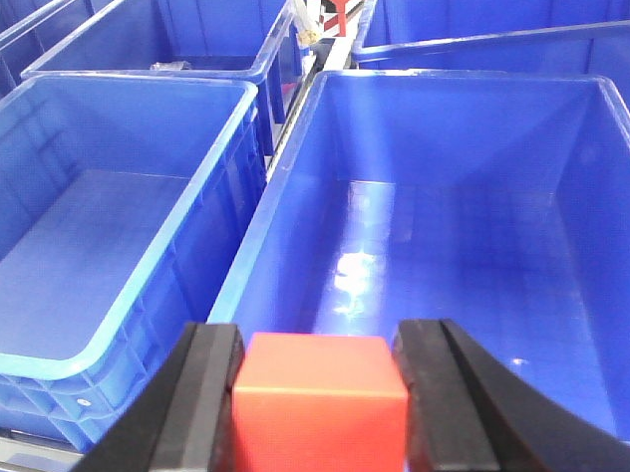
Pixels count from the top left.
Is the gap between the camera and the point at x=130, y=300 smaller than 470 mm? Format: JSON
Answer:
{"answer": true}
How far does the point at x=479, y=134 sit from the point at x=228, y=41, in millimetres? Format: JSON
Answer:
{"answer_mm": 662}
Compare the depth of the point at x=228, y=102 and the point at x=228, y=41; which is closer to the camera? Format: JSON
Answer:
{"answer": "point at x=228, y=102"}
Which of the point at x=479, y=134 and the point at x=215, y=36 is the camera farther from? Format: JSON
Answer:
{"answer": "point at x=215, y=36"}
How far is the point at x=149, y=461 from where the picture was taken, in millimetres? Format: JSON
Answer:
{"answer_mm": 70}
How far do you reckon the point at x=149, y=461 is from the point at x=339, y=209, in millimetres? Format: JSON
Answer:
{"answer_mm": 618}
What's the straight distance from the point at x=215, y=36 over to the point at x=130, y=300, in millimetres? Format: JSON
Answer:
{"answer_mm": 862}
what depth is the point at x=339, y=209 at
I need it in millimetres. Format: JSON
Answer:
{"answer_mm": 682}
